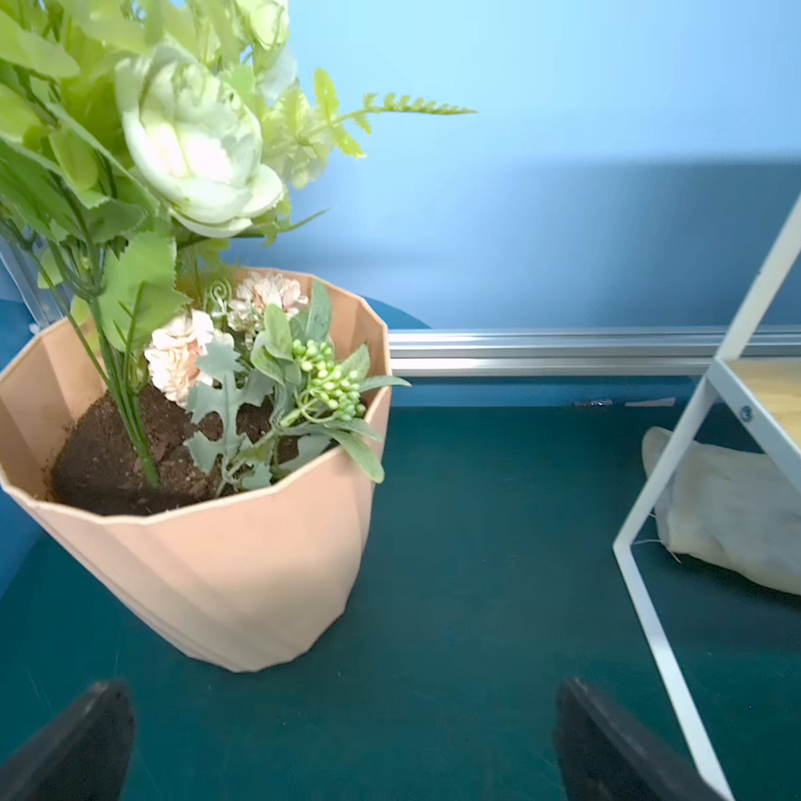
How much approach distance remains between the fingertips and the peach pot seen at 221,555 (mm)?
About 65 mm.
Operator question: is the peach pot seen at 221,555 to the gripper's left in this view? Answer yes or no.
Yes
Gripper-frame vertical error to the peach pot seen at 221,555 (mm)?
Down: 29 mm.
